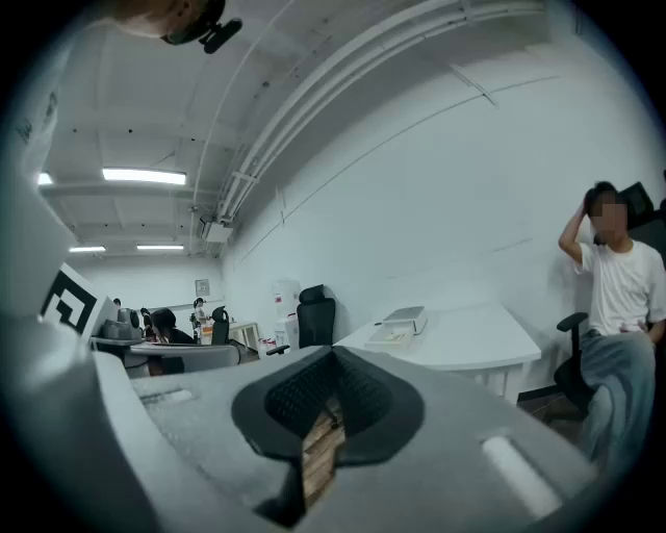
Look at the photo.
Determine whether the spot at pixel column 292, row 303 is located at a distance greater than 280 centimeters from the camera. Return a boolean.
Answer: false
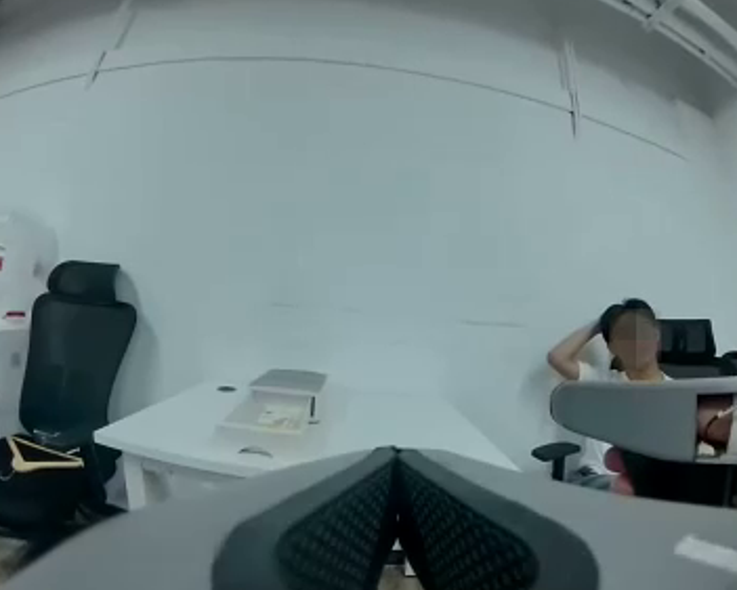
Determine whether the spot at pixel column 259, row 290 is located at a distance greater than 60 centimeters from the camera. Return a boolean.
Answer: true
